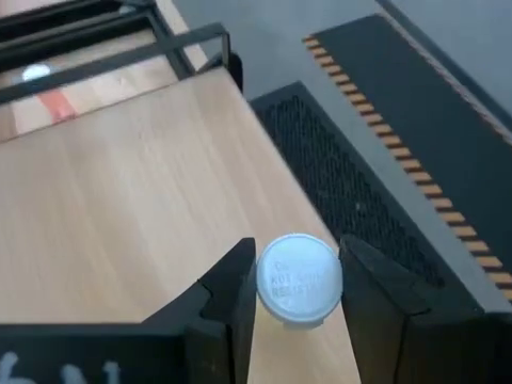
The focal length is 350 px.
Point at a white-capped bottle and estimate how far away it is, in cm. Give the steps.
Pixel: (300, 278)
Edges: (299, 233), (299, 325)
Apparent span = 325 - 233 = 92 px
Physical span ≈ 2.6 cm
Depth = focal length · physical span / apparent span = 350 · 2.6 / 92 = 9.9 cm
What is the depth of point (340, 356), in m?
0.16
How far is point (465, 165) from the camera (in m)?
1.41
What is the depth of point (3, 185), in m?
0.19
